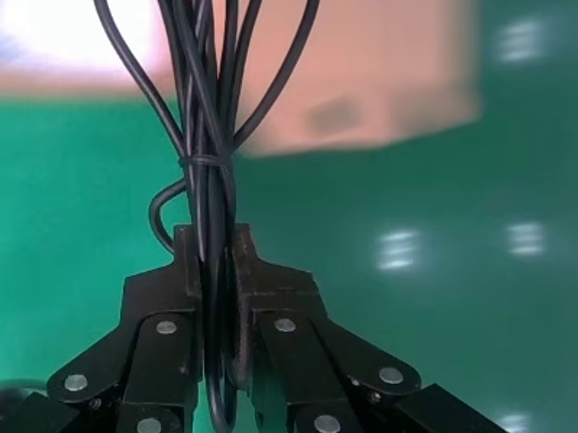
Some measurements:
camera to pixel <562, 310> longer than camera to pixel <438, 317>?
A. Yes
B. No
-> A
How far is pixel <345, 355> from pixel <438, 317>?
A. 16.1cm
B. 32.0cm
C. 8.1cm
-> B
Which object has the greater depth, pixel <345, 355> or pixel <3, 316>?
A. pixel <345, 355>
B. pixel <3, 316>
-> B
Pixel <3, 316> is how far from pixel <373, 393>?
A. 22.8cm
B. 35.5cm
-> A
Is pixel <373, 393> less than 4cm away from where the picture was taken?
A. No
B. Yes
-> A
